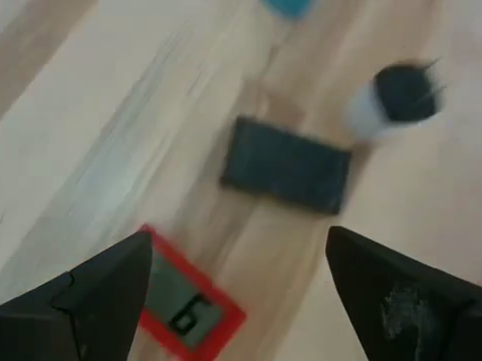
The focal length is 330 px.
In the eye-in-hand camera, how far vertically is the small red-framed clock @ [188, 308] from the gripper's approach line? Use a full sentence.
The tool-frame vertical offset from the gripper line to the small red-framed clock @ [188, 308] comes out to 54 millimetres down.
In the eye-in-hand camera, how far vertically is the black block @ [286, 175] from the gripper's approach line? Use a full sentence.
The tool-frame vertical offset from the gripper line to the black block @ [286, 175] comes out to 5 millimetres up.
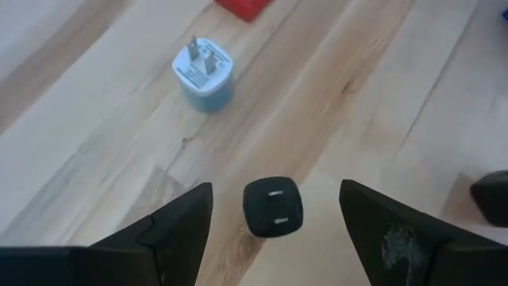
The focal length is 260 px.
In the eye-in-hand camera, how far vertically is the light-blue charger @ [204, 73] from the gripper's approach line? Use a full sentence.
The tool-frame vertical offset from the gripper line to the light-blue charger @ [204, 73] comes out to 44 millimetres up.
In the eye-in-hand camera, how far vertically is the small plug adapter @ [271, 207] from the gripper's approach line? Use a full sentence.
The tool-frame vertical offset from the gripper line to the small plug adapter @ [271, 207] comes out to 16 millimetres down.
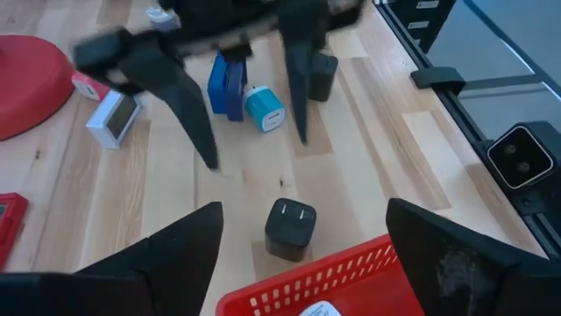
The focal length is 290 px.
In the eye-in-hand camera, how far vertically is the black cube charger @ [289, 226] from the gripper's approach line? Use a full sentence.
The tool-frame vertical offset from the gripper line to the black cube charger @ [289, 226] comes out to 53 millimetres down.
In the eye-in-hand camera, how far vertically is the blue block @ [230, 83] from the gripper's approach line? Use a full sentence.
The tool-frame vertical offset from the gripper line to the blue block @ [230, 83] comes out to 31 millimetres up.
